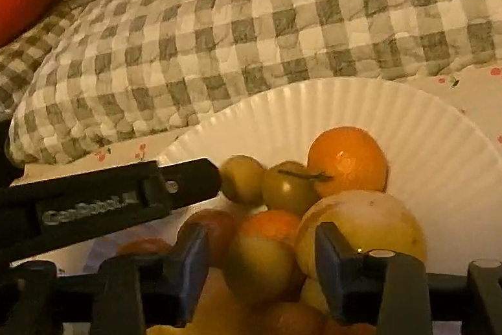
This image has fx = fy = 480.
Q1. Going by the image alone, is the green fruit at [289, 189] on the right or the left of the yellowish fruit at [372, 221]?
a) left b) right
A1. a)

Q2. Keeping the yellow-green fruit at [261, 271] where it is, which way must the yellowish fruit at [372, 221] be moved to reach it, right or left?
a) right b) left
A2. b)

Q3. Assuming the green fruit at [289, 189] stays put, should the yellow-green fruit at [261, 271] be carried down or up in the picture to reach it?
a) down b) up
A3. b)

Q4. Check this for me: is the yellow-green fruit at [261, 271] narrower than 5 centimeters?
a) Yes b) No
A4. a)

